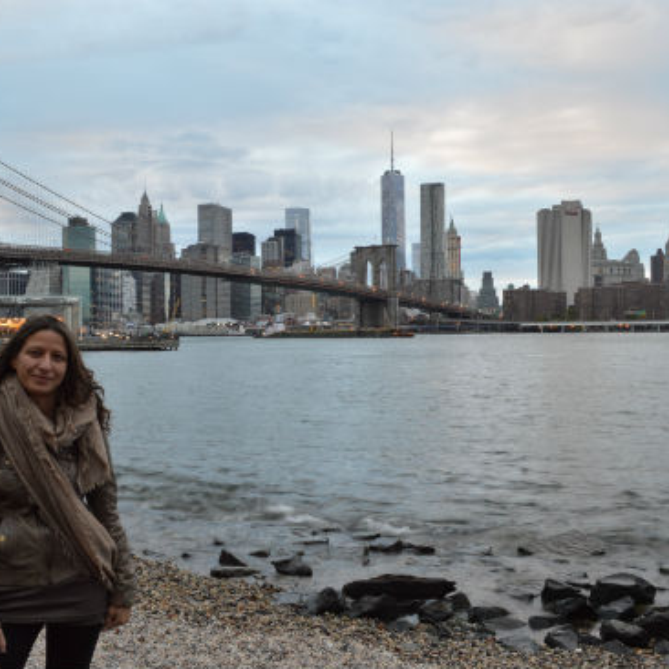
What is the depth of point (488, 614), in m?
6.727
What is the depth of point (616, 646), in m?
5.846
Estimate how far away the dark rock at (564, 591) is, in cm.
716.8
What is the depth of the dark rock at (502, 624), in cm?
648.4
